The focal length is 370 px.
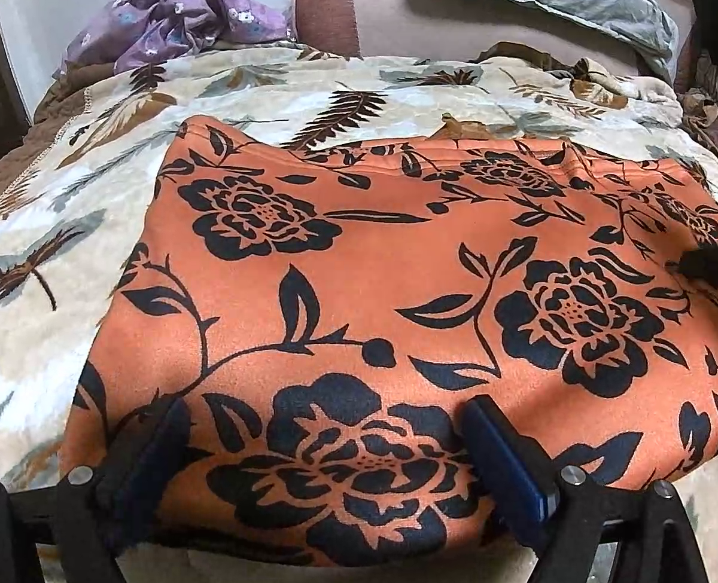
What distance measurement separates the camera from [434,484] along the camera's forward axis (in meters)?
0.09

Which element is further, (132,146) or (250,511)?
(132,146)

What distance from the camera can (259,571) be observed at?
0.08m

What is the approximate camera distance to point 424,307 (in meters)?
0.14

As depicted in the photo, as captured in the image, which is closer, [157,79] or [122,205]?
[122,205]

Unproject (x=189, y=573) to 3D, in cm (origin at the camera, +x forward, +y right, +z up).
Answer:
(7.9, -5.0, -8.7)

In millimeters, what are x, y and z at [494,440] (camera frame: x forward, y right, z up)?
(88, 37, -39)

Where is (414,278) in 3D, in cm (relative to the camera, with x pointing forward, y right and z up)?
(14.7, 2.2, 0.5)

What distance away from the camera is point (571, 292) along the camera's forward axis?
0.14 meters

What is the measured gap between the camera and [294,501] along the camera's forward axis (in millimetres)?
84

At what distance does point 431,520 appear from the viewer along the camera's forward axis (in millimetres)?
81

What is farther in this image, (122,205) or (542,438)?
(122,205)

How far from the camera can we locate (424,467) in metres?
0.10

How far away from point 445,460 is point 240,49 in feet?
2.08

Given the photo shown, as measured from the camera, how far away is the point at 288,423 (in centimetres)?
10.4

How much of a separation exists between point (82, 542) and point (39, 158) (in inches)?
22.06

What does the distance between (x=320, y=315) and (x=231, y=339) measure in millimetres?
32

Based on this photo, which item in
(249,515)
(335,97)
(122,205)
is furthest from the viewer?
(335,97)

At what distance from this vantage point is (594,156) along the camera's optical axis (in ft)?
0.88

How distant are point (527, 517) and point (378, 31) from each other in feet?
2.19

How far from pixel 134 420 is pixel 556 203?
0.754 ft

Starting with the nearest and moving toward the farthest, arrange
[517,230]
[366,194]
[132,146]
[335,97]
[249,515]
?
[249,515]
[517,230]
[366,194]
[132,146]
[335,97]
